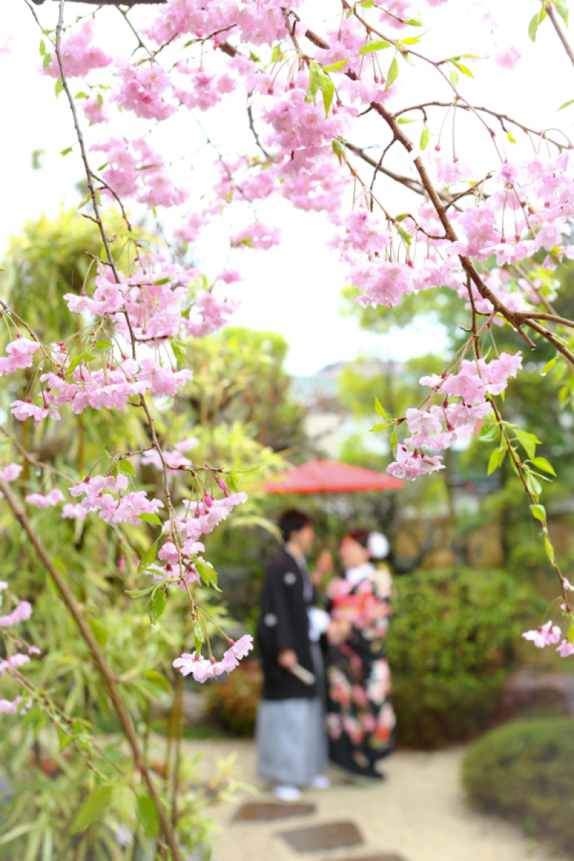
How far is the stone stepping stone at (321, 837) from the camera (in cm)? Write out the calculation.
Edge pixels: (286, 842), (359, 830)
Actual size ≈ 29.3 cm
Apparent size = √((359 - 286)² + (842 - 830)²) = 74 px
Focal length ≈ 720 px
Depth = focal length · actual size / apparent size = 720 · 29.3 / 74 = 285.1 cm
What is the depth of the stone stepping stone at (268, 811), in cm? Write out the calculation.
Edge pixels: (235, 811), (315, 809)
Actual size ≈ 34.9 cm
Apparent size = √((315 - 235)² + (811 - 809)²) = 80 px
Depth = focal length · actual size / apparent size = 720 · 34.9 / 80 = 314.1 cm
